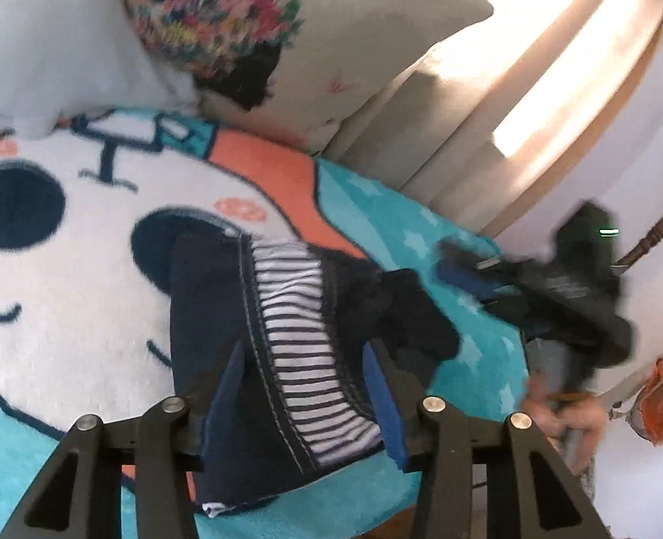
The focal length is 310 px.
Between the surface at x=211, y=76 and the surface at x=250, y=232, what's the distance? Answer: 16.6cm
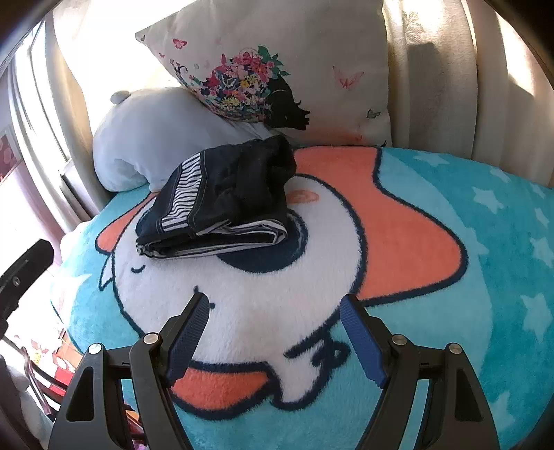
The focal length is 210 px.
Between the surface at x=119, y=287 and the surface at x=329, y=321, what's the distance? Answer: 23.3cm
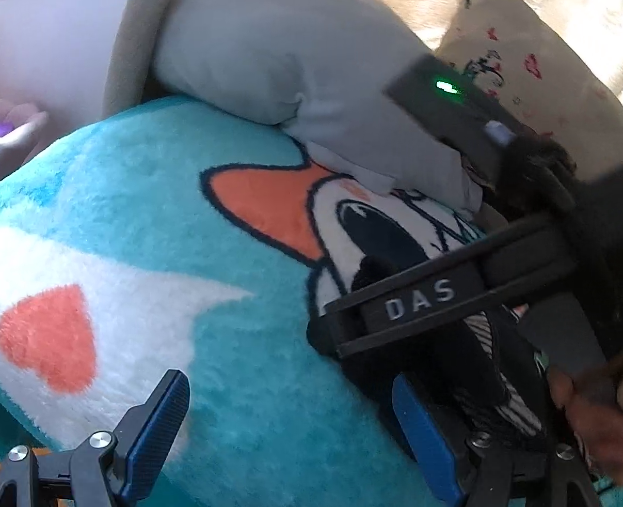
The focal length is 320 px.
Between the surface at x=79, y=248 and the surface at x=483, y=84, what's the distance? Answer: 39.9cm
